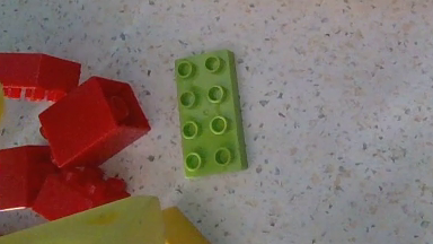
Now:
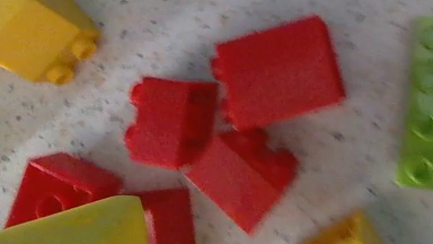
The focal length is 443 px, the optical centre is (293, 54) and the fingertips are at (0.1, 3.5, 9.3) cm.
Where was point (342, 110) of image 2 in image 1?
[150, 139]
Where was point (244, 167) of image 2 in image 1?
[69, 194]
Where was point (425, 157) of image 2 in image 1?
[193, 151]
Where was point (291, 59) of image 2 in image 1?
[84, 110]
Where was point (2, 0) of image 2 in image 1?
out of view
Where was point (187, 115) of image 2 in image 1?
[30, 169]
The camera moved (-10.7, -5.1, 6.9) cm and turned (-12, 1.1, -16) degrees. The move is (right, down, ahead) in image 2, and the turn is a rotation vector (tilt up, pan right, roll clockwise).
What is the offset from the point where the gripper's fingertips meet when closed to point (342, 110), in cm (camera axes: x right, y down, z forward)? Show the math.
Match in image 1: (150, 139)
Lens distortion: small
Without the rotation = (150, 139) rotated by (12, -1.1, 16) degrees = (137, 3)
Disparity in x = 137 - 342 = -205 px
Pixels from centre = 137 - 293 = -156 px
Depth = (focal length * move right - pixels from centre * move ahead) / disparity = (443 * (-10.7) - (-156) * 6.9) / (-205) = (-4740.1 - (-1076.4)) / (-205) = -3663.7 / (-205) = 17.9 cm
Right of the camera = (x - centre x) * depth / focal length = (342 - 293) * 17.9 / 443 = 2.0 cm
Down from the camera = (y - centre y) * depth / focal length = (110 - 54) * 17.9 / 443 = 2.3 cm
From the fingertips = (right, down, depth) - fingertips = (2.0, 2.3, 17.9) - (0.1, 3.5, 9.3) = (1.9, -1.2, 8.6) cm
Is that point where the fingertips would close? no
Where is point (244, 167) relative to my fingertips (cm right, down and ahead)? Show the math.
Match in image 1: (69, 194)
Lens distortion: small
Without the rotation = (69, 194) rotated by (12, -1.1, 16) degrees = (48, 33)
Disparity in x = 48 - 244 = -196 px
Pixels from centre = 48 - 293 = -245 px
Depth = (focal length * move right - pixels from centre * move ahead) / disparity = (443 * (-10.7) - (-245) * 6.9) / (-196) = (-4740.1 - (-1690.5)) / (-196) = -3049.6 / (-196) = 15.6 cm
Right of the camera = (x - centre x) * depth / focal length = (244 - 293) * 15.6 / 443 = -1.7 cm
Down from the camera = (y - centre y) * depth / focal length = (167 - 54) * 15.6 / 443 = 4.0 cm
From the fingertips = (right, down, depth) - fingertips = (-1.7, 4.0, 15.6) - (0.1, 3.5, 9.3) = (-1.8, 0.5, 6.3) cm
Is that point where the fingertips would close? no
